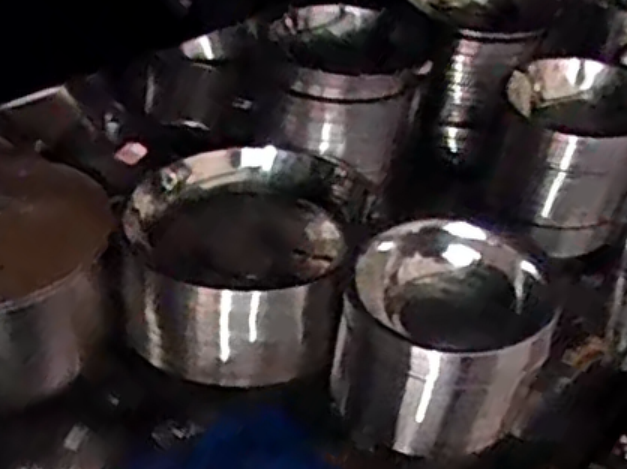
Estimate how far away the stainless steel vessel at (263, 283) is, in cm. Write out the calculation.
Edge pixels: (121, 215), (376, 215)
True span ≈ 20.7 cm
Span in pixels = 376 - 121 = 255 px
Focal length ≈ 860 px
Distance from the camera = focal length × true span / span in pixels = 860 × 20.7 / 255 = 69.8 cm
